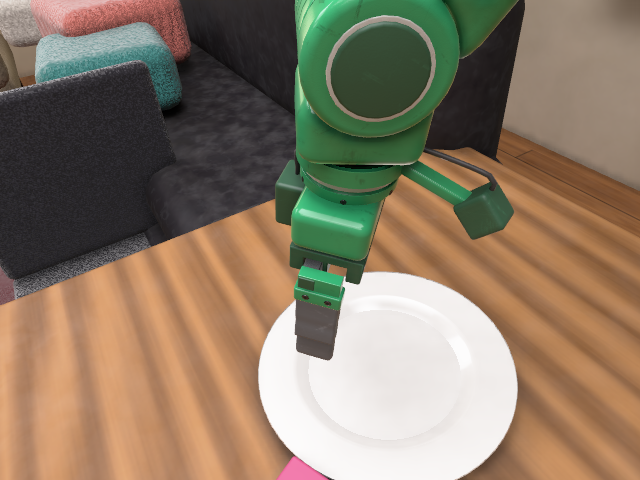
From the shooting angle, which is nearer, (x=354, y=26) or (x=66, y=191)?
(x=354, y=26)

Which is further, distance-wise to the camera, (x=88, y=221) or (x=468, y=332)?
(x=88, y=221)

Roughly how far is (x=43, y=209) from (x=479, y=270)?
2.963 ft

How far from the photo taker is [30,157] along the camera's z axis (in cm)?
93.5

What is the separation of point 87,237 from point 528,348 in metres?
0.97

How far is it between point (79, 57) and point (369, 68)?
3.857 ft

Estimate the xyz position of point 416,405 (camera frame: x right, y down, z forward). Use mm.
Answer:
(94, 161, 453)

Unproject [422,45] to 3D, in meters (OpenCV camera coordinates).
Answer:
(0.044, -0.083, 0.198)

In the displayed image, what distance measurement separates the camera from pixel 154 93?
1.00 metres

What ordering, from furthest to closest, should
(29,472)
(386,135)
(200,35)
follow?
(200,35), (29,472), (386,135)

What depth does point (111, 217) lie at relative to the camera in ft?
3.58

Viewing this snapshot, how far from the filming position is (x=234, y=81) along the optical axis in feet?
4.85

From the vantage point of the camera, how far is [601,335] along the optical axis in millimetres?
505

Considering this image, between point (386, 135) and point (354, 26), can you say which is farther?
point (386, 135)

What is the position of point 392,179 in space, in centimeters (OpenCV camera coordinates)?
(4.2, -3.5, 27.2)

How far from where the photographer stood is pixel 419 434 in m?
0.43

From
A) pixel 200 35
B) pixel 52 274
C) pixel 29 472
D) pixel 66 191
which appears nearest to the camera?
pixel 29 472

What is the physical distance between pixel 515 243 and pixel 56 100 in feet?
2.85

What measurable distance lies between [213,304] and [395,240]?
0.856 ft

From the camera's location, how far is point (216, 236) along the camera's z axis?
686 mm

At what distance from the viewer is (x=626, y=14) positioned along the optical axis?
1702mm

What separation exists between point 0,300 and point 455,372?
174.0 cm

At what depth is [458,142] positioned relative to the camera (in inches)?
32.24
